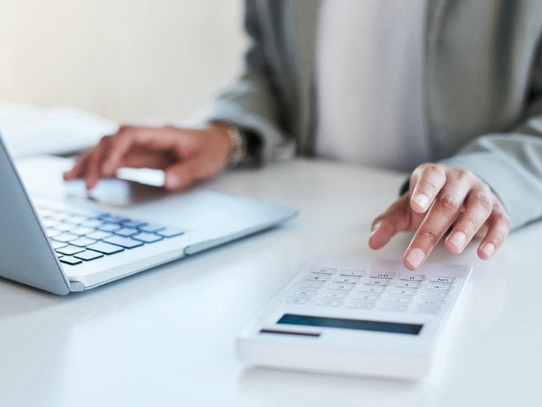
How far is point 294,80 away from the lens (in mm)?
1146

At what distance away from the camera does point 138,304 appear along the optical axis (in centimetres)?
53

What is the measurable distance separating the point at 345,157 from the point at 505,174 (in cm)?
39

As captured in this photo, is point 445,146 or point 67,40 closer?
point 445,146

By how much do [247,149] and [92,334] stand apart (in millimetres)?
560

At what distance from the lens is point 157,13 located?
6.62ft

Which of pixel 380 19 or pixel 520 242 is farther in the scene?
pixel 380 19

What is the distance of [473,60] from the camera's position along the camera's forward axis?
94cm

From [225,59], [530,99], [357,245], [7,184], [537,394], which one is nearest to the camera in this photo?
[537,394]

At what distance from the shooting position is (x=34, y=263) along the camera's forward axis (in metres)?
0.52

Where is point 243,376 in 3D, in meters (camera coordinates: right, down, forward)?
(-0.02, 0.10, 0.42)

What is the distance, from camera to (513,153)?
2.55ft

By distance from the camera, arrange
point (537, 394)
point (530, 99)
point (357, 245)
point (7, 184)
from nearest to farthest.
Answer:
1. point (537, 394)
2. point (7, 184)
3. point (357, 245)
4. point (530, 99)

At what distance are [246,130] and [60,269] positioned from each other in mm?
523

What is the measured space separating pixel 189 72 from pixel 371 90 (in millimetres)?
1070

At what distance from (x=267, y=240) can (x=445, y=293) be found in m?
0.22

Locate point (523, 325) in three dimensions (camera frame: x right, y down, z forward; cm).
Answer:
(16, 8, 48)

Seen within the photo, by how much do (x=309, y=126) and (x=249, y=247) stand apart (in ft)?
1.60

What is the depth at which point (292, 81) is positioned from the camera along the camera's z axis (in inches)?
45.3

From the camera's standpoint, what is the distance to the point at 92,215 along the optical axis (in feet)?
2.27

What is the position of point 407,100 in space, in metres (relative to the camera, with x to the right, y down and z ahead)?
(0.19, -0.14, 1.03)

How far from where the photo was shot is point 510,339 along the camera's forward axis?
46 cm

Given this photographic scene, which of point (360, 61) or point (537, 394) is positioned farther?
point (360, 61)
